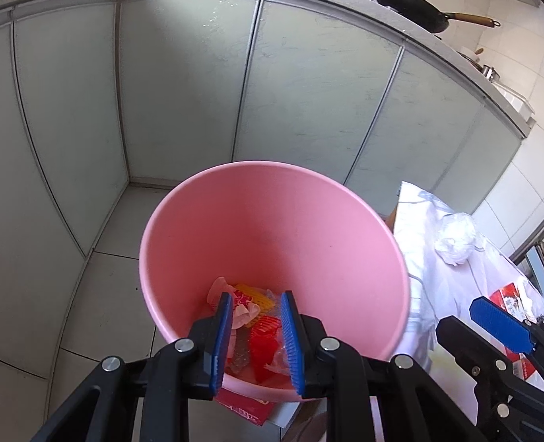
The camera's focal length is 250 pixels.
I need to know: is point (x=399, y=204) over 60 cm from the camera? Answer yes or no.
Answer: no
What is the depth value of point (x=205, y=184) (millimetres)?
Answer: approx. 224 mm
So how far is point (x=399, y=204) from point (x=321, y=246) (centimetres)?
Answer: approx. 12.2 cm
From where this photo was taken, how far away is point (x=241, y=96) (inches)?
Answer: approx. 24.1 in
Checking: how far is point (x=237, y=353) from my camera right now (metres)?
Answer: approx. 0.298 m
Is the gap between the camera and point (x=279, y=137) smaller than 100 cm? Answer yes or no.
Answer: yes
